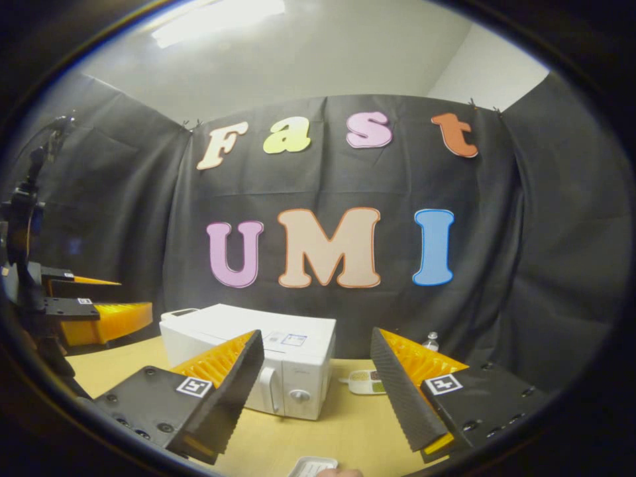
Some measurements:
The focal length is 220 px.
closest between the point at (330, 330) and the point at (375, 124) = point at (330, 330)
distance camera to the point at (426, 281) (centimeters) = 66
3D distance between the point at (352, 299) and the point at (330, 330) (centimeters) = 23
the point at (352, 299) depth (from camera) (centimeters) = 71
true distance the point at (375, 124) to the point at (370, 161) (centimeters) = 22
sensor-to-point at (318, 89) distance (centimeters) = 95
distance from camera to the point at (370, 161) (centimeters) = 73
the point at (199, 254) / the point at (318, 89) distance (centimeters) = 119
